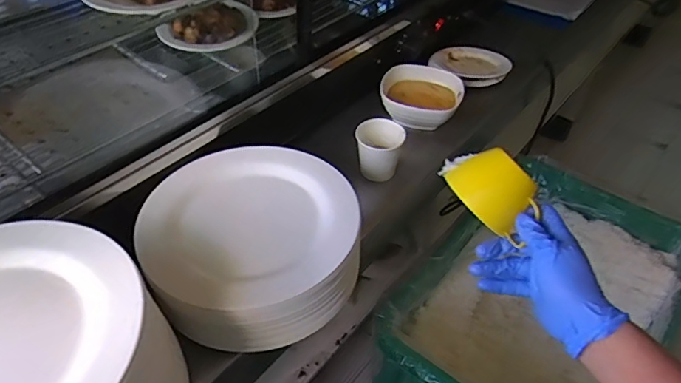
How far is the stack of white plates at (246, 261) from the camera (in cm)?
59.7
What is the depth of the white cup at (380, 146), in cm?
73.9
